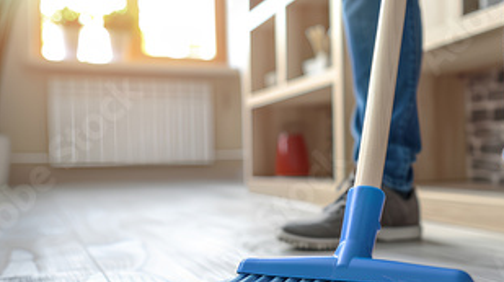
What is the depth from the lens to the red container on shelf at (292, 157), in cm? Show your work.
Edge pixels: (292, 132), (292, 176)
Actual size across the line of sight ~ 18.1 cm
Apparent size = 176 - 132 = 44 px
Focal length ~ 600 px
Depth = focal length * actual size / apparent size = 600 * 18.1 / 44 = 246.8 cm
